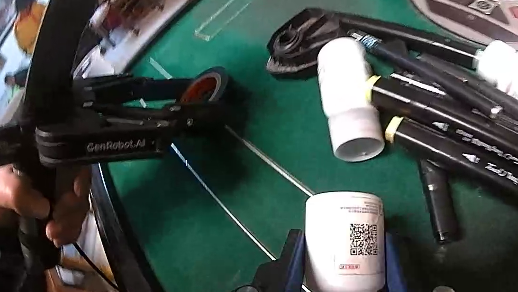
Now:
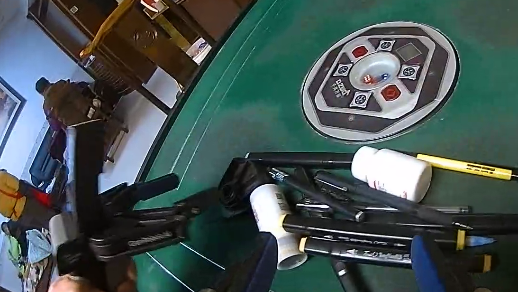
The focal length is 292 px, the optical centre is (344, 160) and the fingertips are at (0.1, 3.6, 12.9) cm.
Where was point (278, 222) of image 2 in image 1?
[365, 85]
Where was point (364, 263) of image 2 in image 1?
[466, 186]
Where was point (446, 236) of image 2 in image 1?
out of view
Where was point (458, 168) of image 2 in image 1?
out of view
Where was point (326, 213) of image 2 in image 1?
[441, 96]
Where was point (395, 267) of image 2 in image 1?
[511, 204]
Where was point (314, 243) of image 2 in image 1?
[412, 130]
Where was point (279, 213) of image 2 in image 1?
[368, 75]
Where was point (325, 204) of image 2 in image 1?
[437, 87]
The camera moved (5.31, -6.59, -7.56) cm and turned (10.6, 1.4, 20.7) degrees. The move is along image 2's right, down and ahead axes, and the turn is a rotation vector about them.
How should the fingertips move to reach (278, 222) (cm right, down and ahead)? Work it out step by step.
In image 1: (365, 85)
Lens distortion: small
Corrected for the turn = (365, 85) rotated by (-10.6, -1.4, -20.7) degrees = (340, 138)
Shift in y = 138 - 222 = -84 px
Pixels from centre = 138 - 160 = -22 px
Depth = (focal length · move down - pixels from centre · move ahead) / shift = (292 · (-6.59) - (-22) · (-7.56)) / (-84) = (-1924.28 - 166.32) / (-84) = -2090.6 / (-84) = 24.9 cm
Right of the camera ≈ -5.8 cm
Down from the camera ≈ 5.4 cm
Offset = (right, down, depth) - fingertips = (-5.8, 5.4, 24.9) - (0.1, 3.6, 12.9) = (-5.9, 1.8, 12.0) cm
Would the fingertips close on that exact spot? no
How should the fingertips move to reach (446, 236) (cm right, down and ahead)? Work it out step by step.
In image 1: out of view, so can't triangulate
Depth by eye ≈ 18.9 cm
Right of the camera ≈ 7.1 cm
Down from the camera ≈ 5.2 cm
Offset = (right, down, depth) - fingertips = (7.1, 5.2, 18.9) - (0.1, 3.6, 12.9) = (7.0, 1.6, 6.0) cm
Would the fingertips close on that exact spot? no
